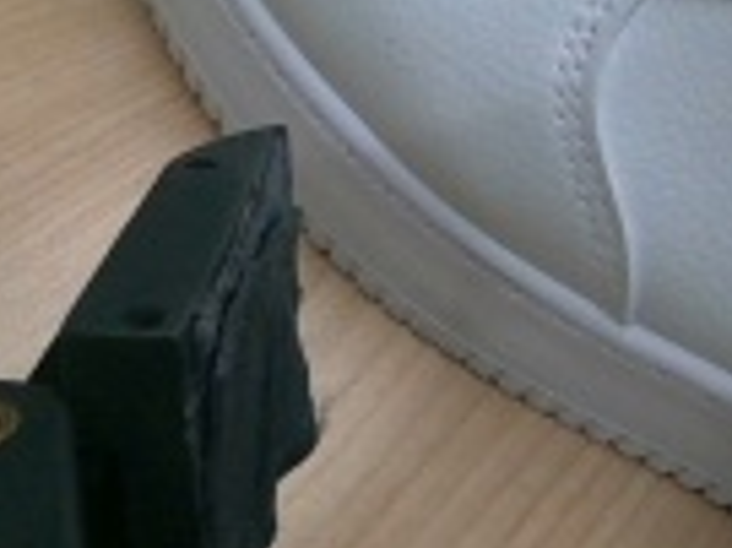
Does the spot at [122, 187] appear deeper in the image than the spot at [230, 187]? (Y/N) Y
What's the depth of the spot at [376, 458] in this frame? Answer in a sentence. The spot at [376, 458] sits about 175 millimetres away.
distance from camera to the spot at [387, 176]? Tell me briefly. Somewhere near 163 millimetres.
